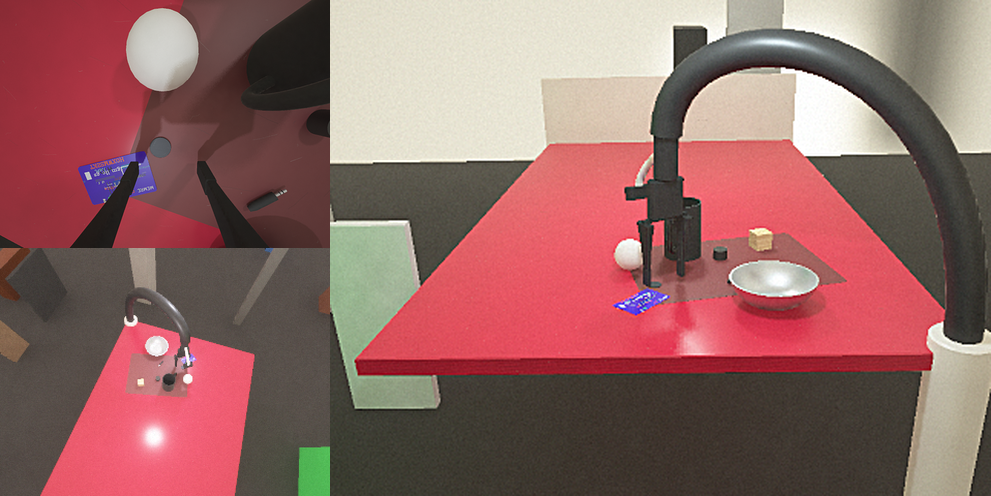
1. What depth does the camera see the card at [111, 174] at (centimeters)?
15.7
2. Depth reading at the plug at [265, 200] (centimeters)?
14.9
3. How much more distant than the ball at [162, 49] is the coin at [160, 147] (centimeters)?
6.8
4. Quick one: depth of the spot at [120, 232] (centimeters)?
17.3
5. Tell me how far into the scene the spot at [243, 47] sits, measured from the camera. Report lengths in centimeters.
12.8
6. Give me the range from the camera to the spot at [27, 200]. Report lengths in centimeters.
16.8
